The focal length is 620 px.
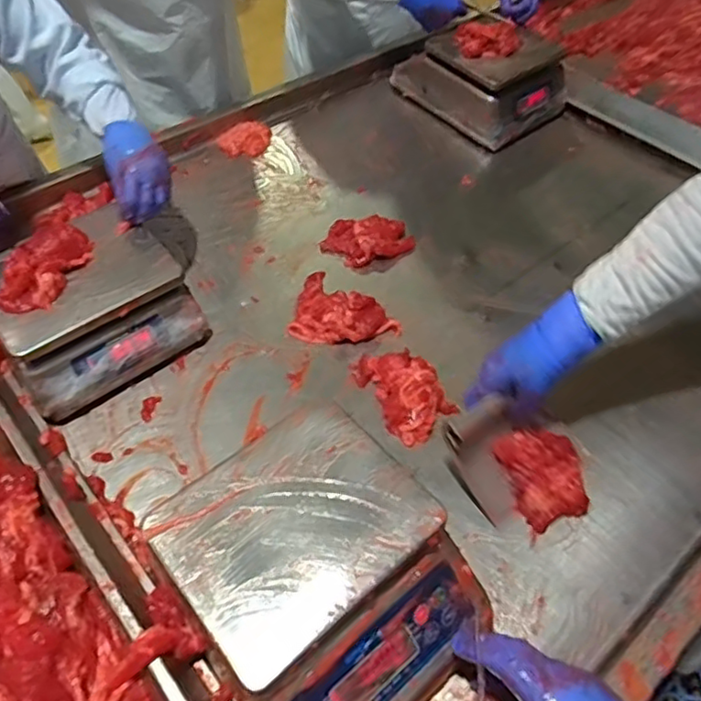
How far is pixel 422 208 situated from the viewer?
1020 mm

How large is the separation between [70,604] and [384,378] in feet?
1.398

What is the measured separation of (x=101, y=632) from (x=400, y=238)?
0.671m

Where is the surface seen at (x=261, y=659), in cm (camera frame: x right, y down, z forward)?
(-7.0, 24.3, 50.8)

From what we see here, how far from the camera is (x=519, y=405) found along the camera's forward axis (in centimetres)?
72.1

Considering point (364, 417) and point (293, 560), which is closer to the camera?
point (293, 560)

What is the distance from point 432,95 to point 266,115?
318 mm

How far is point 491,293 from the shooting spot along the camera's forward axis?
3.040ft

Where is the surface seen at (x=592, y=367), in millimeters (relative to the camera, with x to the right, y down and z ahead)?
(339, 23, 882)

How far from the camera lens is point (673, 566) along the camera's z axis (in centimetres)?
67.4

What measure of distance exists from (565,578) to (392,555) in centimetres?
22.3

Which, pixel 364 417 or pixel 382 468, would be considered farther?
pixel 364 417

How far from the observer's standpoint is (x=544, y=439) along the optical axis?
27.92 inches

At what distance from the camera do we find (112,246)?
0.809 m

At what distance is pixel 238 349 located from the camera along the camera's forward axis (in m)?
0.859

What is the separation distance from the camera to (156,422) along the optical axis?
0.788 metres

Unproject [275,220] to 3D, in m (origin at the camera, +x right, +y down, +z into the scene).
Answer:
(-0.123, -0.214, 1.012)

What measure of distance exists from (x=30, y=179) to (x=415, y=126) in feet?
2.254

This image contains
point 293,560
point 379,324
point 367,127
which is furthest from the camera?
point 367,127

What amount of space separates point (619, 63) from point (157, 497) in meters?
1.252

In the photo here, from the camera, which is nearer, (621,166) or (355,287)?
(355,287)

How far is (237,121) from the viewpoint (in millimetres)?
1151

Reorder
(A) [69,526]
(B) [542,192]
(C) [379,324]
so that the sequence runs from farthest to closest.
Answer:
(B) [542,192], (C) [379,324], (A) [69,526]
